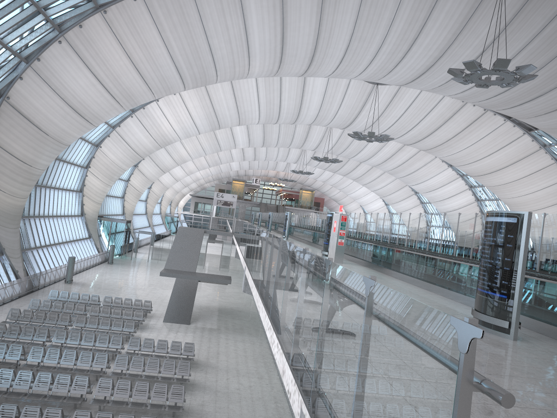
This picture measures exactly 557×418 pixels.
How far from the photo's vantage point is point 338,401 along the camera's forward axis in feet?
8.75

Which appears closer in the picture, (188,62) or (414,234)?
(414,234)

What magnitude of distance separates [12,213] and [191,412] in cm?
2005

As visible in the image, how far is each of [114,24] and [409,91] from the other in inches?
1087

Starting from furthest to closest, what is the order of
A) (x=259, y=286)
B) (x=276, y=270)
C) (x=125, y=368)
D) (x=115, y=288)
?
(x=115, y=288), (x=125, y=368), (x=259, y=286), (x=276, y=270)

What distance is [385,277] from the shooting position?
14290 millimetres

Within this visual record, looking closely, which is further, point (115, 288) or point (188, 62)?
point (115, 288)

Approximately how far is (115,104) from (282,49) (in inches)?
416

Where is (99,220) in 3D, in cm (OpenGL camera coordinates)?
(-1887, -123, -5078)

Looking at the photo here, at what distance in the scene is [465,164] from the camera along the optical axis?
51502mm

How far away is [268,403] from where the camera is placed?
16.5 metres

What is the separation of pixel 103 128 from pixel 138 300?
64.7 ft

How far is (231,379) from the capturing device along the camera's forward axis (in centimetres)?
1838

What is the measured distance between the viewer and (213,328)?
85.4ft

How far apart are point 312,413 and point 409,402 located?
163cm

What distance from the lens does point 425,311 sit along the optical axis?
1740mm

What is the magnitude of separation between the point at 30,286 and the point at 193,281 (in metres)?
9.70

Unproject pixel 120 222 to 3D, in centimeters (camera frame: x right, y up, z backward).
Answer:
(-1670, -141, -5097)

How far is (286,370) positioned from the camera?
453 cm

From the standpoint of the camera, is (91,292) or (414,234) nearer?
(414,234)

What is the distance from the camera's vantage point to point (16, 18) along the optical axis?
20.5 metres

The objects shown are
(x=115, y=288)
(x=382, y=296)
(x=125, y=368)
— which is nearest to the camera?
(x=382, y=296)

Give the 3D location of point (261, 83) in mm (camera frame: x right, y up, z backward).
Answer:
(-1511, 11054, -42530)
